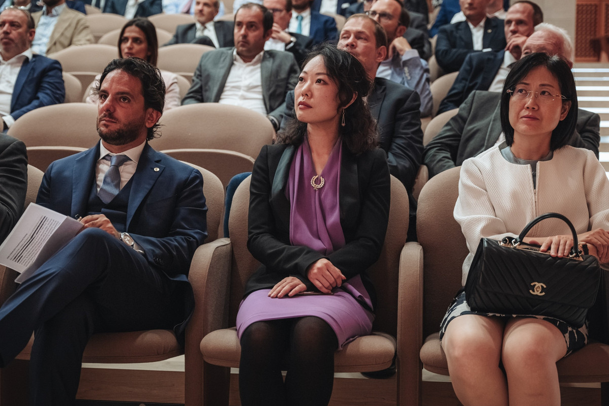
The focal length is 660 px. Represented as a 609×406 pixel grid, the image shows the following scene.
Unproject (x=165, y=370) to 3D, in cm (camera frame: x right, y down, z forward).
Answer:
(-40, 49, 192)

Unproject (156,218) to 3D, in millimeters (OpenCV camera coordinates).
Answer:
(-415, 43, 1851)

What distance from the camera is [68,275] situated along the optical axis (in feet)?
5.02

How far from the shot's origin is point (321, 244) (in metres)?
1.84

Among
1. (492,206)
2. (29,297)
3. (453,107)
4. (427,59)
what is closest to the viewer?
(29,297)

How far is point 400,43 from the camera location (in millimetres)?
3492

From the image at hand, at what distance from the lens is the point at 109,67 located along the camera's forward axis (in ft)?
6.54

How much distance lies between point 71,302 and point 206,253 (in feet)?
1.19

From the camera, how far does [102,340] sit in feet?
5.41

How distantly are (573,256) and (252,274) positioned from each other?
0.86 m

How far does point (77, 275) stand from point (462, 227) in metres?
0.99

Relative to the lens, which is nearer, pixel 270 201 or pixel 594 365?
pixel 594 365

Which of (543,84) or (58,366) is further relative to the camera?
(543,84)

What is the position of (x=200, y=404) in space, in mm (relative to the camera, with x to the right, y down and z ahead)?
(-262, 508, 1665)

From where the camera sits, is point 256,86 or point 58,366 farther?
point 256,86

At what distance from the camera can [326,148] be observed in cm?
196

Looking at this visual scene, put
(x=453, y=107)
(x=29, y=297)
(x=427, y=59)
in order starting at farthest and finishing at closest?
(x=427, y=59)
(x=453, y=107)
(x=29, y=297)

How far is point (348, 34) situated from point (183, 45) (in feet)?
6.22

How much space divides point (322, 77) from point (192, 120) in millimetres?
913

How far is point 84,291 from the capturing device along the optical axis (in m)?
1.62

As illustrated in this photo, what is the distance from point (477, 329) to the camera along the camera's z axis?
1550 millimetres

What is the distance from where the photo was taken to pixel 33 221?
63.8 inches

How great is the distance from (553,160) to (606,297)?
39 centimetres
